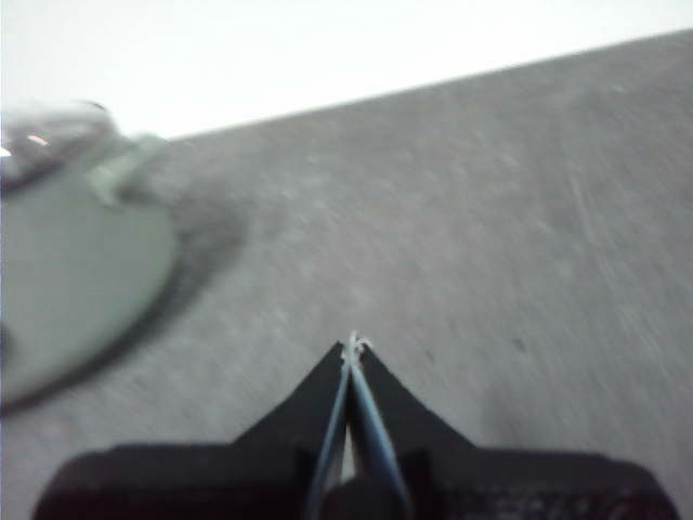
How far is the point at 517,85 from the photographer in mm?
647

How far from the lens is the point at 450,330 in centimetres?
30.8

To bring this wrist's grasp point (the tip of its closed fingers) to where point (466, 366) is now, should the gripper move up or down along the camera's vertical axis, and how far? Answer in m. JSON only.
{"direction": "down", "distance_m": 0.037}

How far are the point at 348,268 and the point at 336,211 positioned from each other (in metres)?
0.100

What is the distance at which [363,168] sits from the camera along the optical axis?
542 mm

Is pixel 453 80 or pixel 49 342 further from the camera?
pixel 453 80

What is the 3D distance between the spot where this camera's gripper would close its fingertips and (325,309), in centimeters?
22.1

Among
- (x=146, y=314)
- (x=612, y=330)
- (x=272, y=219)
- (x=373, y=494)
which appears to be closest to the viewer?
(x=373, y=494)

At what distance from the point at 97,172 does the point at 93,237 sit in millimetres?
43

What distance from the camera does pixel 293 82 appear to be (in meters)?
0.733

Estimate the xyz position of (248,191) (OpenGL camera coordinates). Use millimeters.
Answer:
(-123, 77, -561)

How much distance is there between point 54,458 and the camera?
0.295m

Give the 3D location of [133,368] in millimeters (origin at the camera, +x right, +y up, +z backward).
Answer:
(-156, -78, -346)

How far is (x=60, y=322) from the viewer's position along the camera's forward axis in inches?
12.35

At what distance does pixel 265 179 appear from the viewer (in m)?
0.577

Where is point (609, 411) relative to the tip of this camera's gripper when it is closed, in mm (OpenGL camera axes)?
(125, -49, -107)

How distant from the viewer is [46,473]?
0.287 m

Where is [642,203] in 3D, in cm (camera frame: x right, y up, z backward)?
(21.8, 4.2, -37.3)

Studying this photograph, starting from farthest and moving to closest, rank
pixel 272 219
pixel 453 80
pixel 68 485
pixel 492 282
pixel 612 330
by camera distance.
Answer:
pixel 453 80 > pixel 272 219 > pixel 492 282 > pixel 612 330 > pixel 68 485

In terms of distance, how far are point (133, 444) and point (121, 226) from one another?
0.147m

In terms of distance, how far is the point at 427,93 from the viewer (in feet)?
2.312

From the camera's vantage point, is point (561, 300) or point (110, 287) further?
point (110, 287)

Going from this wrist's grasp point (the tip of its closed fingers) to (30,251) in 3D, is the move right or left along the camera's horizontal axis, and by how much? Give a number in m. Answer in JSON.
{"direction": "left", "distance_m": 0.194}

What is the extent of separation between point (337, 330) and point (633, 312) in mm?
182

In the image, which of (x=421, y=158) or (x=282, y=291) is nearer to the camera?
(x=282, y=291)

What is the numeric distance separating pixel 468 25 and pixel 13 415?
26.33 inches
